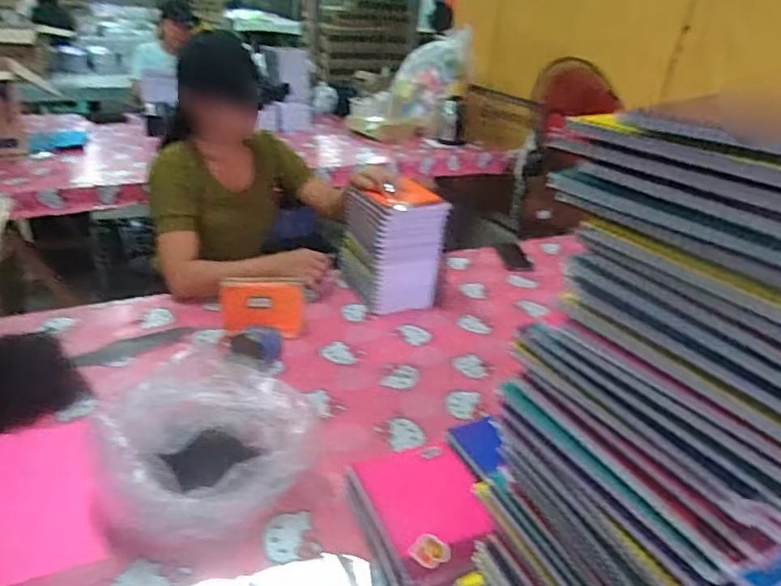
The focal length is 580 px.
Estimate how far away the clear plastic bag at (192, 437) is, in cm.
80.3
